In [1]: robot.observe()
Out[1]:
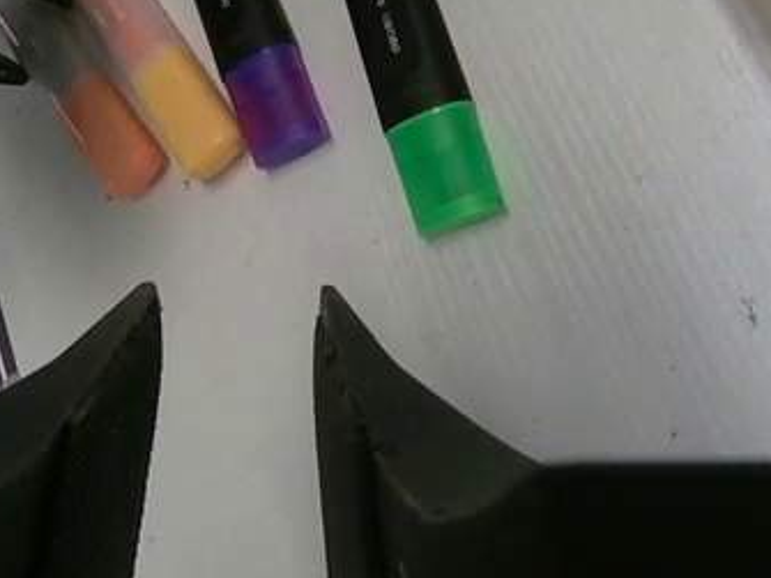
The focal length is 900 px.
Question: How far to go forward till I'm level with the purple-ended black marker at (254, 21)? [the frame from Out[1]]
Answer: roughly 14.3 cm

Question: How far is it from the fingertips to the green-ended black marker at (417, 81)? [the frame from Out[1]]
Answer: roughly 12.6 cm

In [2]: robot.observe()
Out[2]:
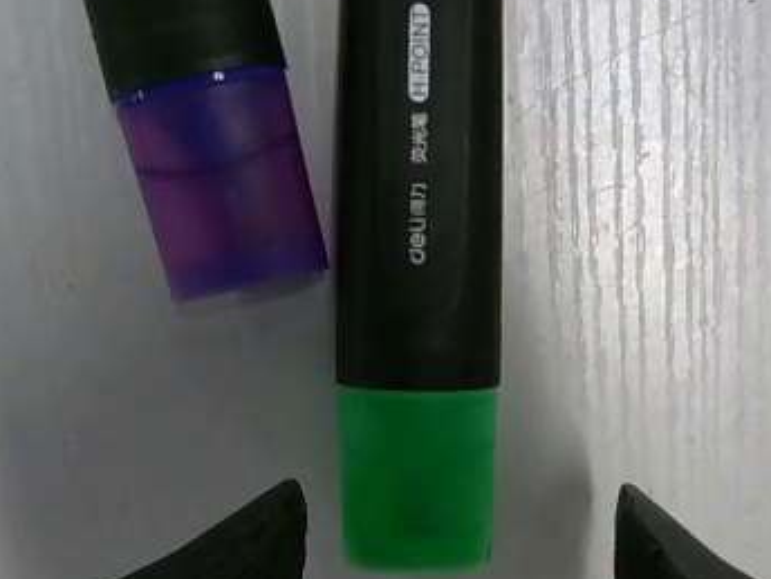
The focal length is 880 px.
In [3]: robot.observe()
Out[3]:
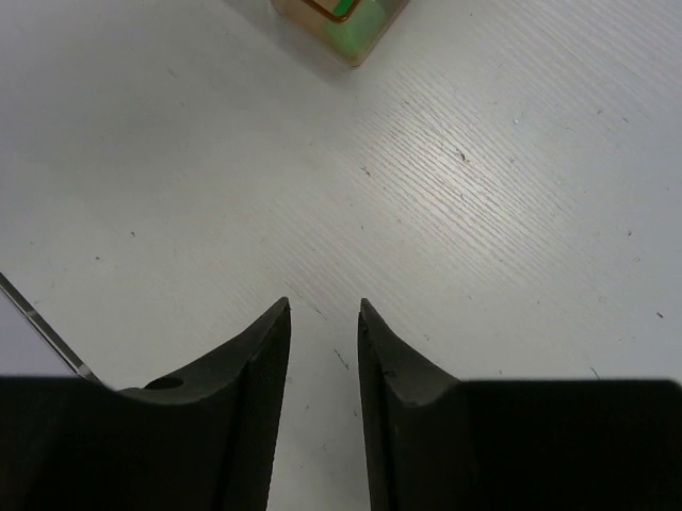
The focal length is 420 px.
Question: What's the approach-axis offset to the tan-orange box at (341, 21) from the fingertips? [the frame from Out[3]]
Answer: roughly 14.8 cm

